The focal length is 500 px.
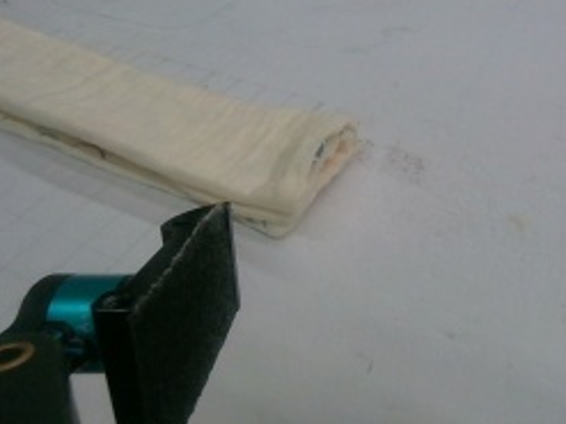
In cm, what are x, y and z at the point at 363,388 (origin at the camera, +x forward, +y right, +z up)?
(16.7, 2.7, -6.0)

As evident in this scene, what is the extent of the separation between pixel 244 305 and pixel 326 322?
0.107ft

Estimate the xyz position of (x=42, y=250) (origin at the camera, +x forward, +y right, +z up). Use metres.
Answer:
(0.228, -0.099, -0.016)

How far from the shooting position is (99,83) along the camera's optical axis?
294 mm

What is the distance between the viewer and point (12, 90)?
285 millimetres

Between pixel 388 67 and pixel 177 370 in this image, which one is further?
pixel 388 67

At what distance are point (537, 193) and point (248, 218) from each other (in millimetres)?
136

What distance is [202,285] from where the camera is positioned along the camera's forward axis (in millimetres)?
88

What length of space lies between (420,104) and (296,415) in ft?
0.632

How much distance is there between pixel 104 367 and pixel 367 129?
8.73 inches

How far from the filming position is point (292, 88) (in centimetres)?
30.7

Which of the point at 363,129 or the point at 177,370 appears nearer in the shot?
the point at 177,370

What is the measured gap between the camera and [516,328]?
0.574 feet

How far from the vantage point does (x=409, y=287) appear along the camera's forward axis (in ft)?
0.635

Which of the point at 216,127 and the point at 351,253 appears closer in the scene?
the point at 351,253

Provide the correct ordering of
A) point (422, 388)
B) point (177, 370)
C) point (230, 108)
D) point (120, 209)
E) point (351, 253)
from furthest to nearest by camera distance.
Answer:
point (230, 108) → point (120, 209) → point (351, 253) → point (422, 388) → point (177, 370)

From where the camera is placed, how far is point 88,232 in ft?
0.765

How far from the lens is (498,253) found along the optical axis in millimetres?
201

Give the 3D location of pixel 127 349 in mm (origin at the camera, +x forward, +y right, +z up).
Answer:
(69, -20, -18)

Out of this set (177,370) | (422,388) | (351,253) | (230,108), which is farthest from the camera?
(230,108)

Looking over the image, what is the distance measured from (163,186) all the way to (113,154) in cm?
3.2

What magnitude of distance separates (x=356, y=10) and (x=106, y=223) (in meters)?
0.256

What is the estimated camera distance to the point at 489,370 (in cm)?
16.5
